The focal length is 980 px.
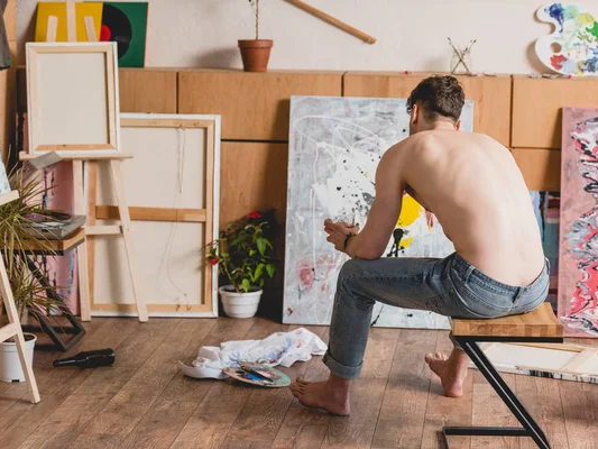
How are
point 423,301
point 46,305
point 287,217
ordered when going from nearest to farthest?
point 423,301 → point 46,305 → point 287,217

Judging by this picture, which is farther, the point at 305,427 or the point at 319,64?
the point at 319,64

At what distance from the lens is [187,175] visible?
15.3 feet

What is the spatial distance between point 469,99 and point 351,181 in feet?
2.18

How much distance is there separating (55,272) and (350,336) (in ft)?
6.47

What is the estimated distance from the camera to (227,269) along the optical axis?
4.68 meters

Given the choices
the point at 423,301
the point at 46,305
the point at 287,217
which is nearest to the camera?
the point at 423,301

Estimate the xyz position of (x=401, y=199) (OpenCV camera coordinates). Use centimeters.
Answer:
(32, -8, 313)

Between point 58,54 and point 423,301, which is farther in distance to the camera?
point 58,54

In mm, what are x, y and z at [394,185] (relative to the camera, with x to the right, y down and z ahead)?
(299, -121, 3083)

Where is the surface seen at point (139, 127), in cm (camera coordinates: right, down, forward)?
(-75, -46, 465)

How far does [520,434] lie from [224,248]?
1.99 m

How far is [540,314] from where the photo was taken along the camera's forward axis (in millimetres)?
3005

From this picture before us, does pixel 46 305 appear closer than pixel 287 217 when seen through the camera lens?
Yes

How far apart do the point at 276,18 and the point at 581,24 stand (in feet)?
4.86

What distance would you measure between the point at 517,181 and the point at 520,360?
1.18 metres

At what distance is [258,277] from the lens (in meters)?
4.73

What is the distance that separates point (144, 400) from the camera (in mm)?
3513

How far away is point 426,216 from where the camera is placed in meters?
4.54

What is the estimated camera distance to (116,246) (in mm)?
4692

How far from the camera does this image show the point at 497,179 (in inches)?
116

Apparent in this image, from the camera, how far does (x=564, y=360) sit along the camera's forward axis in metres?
3.95

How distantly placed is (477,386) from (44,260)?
1872mm
